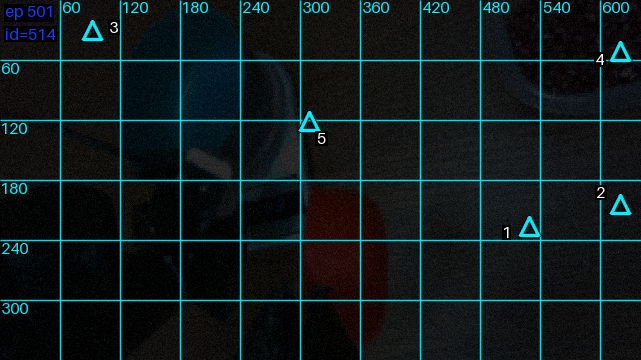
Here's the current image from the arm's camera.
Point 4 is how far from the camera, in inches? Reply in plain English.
About 9.0 inches.
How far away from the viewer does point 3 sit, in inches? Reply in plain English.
23.4 inches from the camera.
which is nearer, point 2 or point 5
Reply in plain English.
It's point 2.
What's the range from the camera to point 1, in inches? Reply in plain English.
Depth: 11.1 inches.
